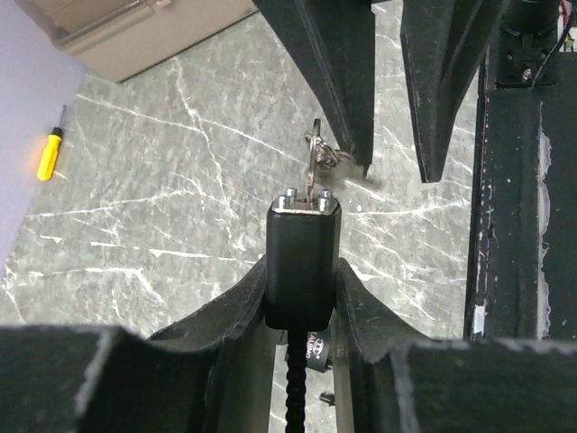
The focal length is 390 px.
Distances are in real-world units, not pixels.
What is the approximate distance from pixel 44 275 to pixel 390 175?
0.548 meters

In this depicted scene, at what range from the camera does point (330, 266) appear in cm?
9.9

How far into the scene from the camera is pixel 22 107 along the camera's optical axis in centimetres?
68.6

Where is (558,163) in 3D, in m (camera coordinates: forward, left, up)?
(0.417, -0.309, 0.061)

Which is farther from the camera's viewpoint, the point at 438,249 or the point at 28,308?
the point at 28,308

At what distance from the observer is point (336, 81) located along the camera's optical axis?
13.9 centimetres

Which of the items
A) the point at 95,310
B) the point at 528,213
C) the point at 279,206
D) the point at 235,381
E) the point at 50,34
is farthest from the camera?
the point at 50,34

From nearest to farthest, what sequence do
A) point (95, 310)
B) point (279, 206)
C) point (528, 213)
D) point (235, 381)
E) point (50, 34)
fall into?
point (235, 381)
point (279, 206)
point (528, 213)
point (95, 310)
point (50, 34)

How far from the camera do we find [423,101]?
127 mm

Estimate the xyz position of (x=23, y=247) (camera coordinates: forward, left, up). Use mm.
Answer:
(673, 430, -51)

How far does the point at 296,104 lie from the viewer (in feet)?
1.902

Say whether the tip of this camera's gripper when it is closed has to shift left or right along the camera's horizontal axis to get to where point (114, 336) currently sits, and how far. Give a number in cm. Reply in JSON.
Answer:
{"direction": "left", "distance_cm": 2.5}

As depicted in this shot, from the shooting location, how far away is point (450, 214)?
446 mm

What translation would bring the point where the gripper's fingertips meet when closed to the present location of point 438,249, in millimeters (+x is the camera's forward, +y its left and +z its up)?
(288, -166, -20)

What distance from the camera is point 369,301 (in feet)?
0.316

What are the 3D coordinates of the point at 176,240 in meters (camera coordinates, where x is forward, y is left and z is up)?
(0.571, 0.158, -0.034)

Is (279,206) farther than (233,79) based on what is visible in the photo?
No

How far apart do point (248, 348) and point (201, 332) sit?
0.043 feet

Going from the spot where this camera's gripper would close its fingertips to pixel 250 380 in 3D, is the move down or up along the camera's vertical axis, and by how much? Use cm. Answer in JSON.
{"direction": "down", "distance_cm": 1.9}

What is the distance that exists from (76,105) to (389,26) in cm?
57.8

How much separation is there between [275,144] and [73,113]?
42.5cm

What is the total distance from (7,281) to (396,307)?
61.2 centimetres

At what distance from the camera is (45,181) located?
710 mm

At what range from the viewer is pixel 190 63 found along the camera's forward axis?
2.260 feet

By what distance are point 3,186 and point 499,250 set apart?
0.742 metres

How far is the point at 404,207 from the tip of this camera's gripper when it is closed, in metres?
0.348

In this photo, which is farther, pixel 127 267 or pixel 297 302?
pixel 127 267
